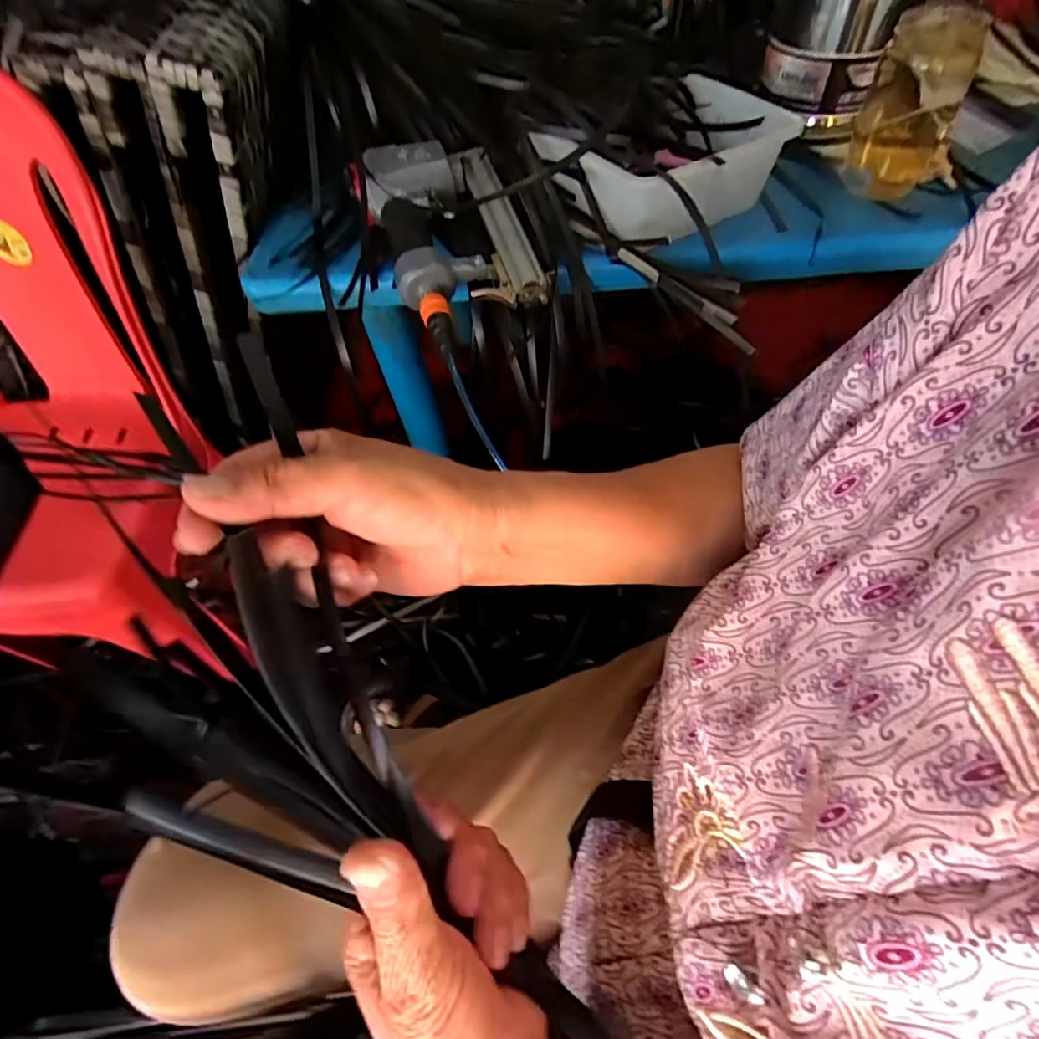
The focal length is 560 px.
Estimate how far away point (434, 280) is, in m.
0.52
